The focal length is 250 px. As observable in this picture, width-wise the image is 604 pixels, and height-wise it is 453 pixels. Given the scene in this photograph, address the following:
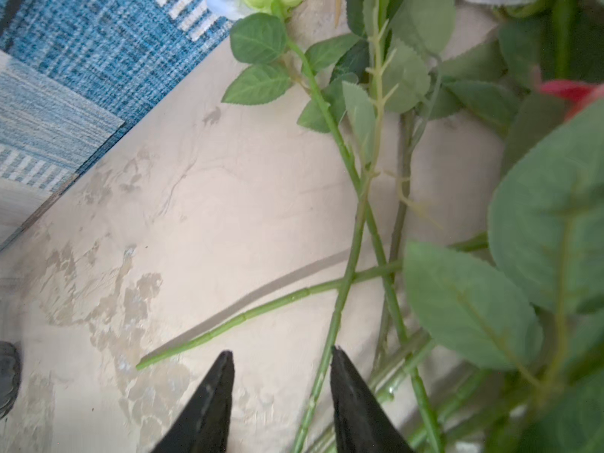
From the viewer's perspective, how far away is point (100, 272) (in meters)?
0.275

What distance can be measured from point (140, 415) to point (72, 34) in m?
0.338

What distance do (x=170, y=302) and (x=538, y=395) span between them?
235 millimetres

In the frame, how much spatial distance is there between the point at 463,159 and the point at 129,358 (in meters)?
0.308

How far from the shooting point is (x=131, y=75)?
27.3cm

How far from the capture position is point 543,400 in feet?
0.304

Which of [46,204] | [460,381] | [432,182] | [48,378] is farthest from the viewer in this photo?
[46,204]

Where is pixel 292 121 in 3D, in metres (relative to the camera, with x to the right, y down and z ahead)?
(-0.008, -0.076, 0.196)

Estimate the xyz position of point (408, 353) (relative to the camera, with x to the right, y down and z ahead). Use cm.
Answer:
(5.3, 6.0, 13.4)

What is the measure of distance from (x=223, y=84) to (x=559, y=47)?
0.748ft

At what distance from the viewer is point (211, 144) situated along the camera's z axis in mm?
231

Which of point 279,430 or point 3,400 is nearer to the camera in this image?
point 279,430

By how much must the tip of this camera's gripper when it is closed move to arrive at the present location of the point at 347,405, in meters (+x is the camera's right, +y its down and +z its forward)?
(0.022, -0.001, -0.019)

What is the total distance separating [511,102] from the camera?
12.9cm

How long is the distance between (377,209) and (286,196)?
0.213 ft

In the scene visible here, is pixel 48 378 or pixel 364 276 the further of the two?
pixel 48 378

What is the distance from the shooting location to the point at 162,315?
0.223 m

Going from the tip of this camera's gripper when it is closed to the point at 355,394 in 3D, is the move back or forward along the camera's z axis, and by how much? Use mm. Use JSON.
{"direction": "back", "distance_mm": 21}

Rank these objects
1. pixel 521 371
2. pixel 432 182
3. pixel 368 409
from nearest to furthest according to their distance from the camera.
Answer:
pixel 368 409
pixel 521 371
pixel 432 182

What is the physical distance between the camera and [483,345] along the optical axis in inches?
4.00

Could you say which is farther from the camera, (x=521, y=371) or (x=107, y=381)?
(x=107, y=381)

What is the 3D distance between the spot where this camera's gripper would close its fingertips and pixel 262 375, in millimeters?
94

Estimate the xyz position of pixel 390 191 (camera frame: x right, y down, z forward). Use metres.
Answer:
(0.053, -0.020, 0.158)

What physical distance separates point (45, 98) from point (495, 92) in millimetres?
413

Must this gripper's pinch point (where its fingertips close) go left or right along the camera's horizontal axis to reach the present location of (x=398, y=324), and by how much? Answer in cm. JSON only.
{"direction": "right", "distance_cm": 5.9}

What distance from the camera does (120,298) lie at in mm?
253

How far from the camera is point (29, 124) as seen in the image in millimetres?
283
